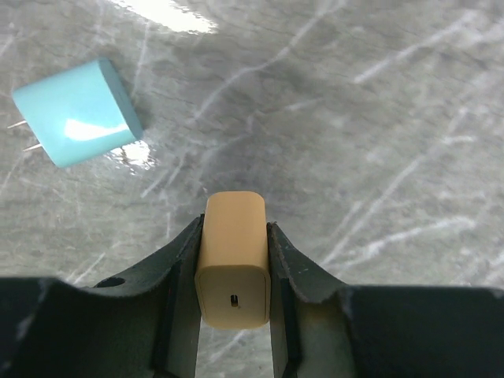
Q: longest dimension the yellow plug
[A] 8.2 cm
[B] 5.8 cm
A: B
